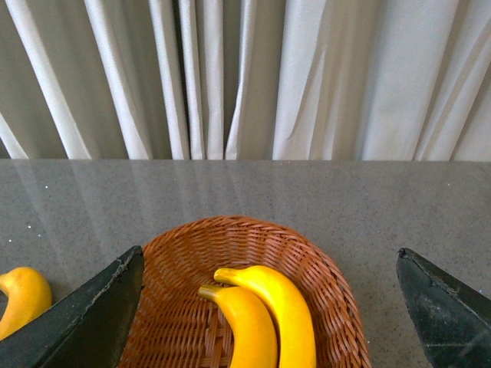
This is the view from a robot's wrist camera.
Calculate the gripper-frame translation, excluding approach, that aligns the gripper with the wicker basket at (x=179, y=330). Roughly is fine.
Answer: Left 8 centimetres, down 21 centimetres
Calculate the gripper-frame translation, excluding approach, that aligns the gripper with the banana at (x=246, y=313). Roughly is fine.
Answer: Left 1 centimetre, down 18 centimetres
